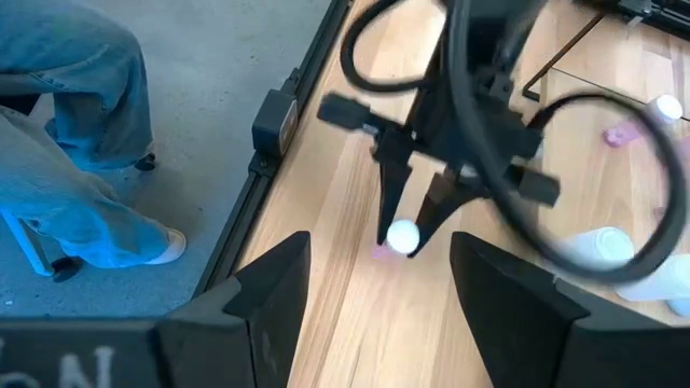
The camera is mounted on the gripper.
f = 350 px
To bring the tool in line with the white cap near (403, 231), nudge it right.
The fingertips would draw level with the white cap near (403, 231) after a forward move of 0.15 meters.
